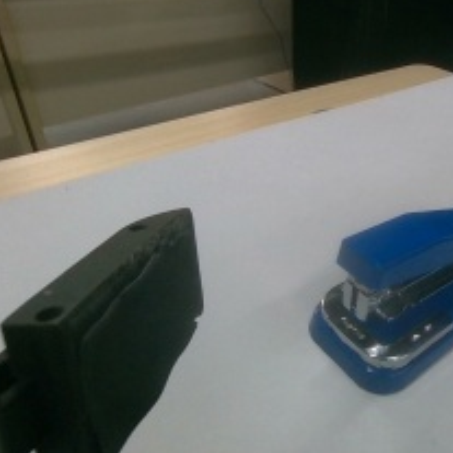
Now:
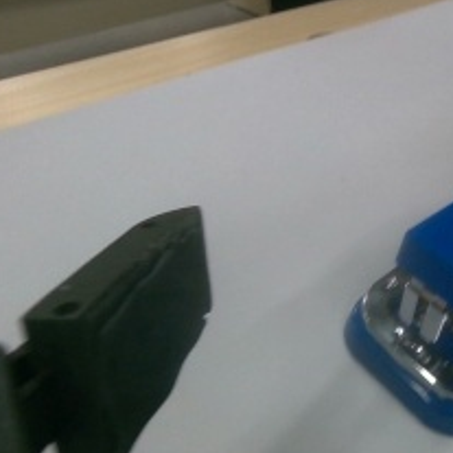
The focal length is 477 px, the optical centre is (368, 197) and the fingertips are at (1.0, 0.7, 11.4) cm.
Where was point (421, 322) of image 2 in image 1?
[356, 307]
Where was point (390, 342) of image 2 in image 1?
[338, 325]
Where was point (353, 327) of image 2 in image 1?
[315, 319]
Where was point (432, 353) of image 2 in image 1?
[364, 331]
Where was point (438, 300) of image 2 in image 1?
[363, 287]
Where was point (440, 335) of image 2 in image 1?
[368, 316]
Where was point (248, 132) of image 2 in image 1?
[254, 185]
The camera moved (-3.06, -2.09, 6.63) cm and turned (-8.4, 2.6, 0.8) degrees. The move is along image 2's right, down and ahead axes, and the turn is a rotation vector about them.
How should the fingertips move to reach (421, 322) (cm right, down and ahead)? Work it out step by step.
In image 1: (356, 307)
Lens distortion: small
With the camera's turn undone = (356, 307) rotated by (8.4, -2.6, -0.8) degrees = (336, 236)
Parallax in y = 236 - 322 = -86 px
Pixels from centre = 236 - 197 = 39 px
Depth = (focal length × move down - pixels from centre × move ahead) / parallax = (477 × (-2.09) - 39 × 6.63) / (-86) = (-996.93 - 258.57) / (-86) = -1255.5 / (-86) = 14.6 cm
Right of the camera = (x - centre x) × depth / focal length = (421 - 368) × 14.6 / 477 = 1.6 cm
Down from the camera = (y - centre y) × depth / focal length = (322 - 197) × 14.6 / 477 = 3.8 cm
From the fingertips = (right, down, depth) - fingertips = (1.6, 3.8, 14.6) - (1.0, 0.7, 11.4) = (0.6, 3.1, 3.2) cm
If I closed now, would that point be between the fingertips? no
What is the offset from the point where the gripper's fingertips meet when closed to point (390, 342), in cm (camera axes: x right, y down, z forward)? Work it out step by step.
In image 1: (338, 325)
Lens distortion: small
With the camera's turn undone = (338, 325) rotated by (8.4, -2.6, -0.8) degrees = (319, 253)
Parallax in y = 253 - 342 = -89 px
Pixels from centre = 253 - 197 = 56 px
Depth = (focal length × move down - pixels from centre × move ahead) / parallax = (477 × (-2.09) - 56 × 6.63) / (-89) = (-996.93 - 371.28) / (-89) = -1368.21 / (-89) = 15.4 cm
Right of the camera = (x - centre x) × depth / focal length = (390 - 368) × 15.4 / 477 = 0.7 cm
Down from the camera = (y - centre y) × depth / focal length = (342 - 197) × 15.4 / 477 = 4.7 cm
From the fingertips = (right, down, depth) - fingertips = (0.7, 4.7, 15.4) - (1.0, 0.7, 11.4) = (-0.3, 4.0, 4.0) cm
If I closed now, would that point be between the fingertips? no
